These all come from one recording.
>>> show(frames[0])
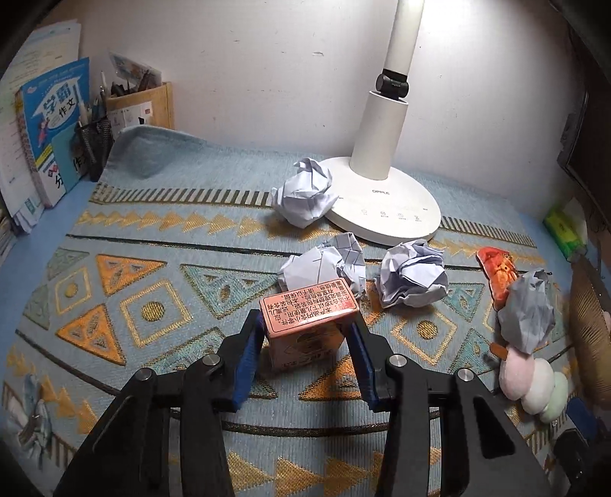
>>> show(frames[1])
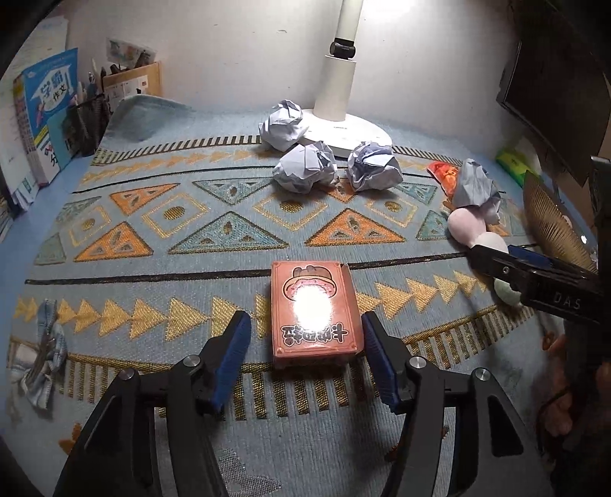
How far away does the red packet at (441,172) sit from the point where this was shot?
about 0.259 metres

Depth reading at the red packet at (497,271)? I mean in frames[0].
about 0.182 metres

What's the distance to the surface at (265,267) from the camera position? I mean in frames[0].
about 0.175 metres

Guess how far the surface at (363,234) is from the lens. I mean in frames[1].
about 0.181 metres

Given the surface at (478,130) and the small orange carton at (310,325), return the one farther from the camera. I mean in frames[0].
the surface at (478,130)

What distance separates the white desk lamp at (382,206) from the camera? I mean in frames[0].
about 0.220 metres

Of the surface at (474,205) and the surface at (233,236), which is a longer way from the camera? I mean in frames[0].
the surface at (474,205)

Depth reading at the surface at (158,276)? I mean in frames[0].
about 0.156 metres

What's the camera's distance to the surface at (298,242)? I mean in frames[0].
about 0.196 metres

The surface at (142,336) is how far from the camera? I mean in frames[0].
about 0.122 metres

